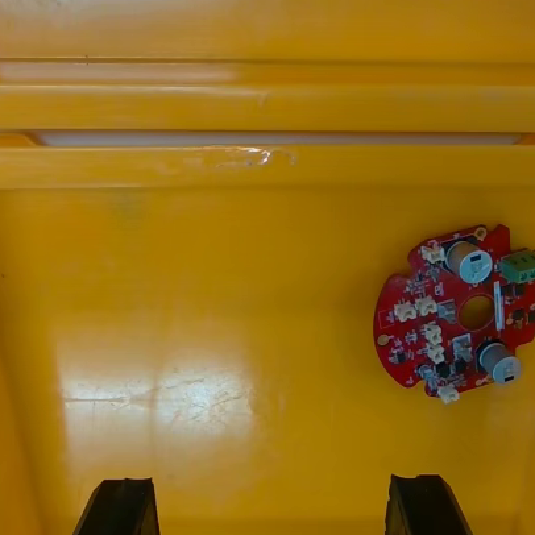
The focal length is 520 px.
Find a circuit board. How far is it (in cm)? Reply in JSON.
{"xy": [421, 324], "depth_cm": 25.5}
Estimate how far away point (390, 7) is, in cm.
21.6
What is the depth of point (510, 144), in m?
0.18
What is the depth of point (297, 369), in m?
0.28
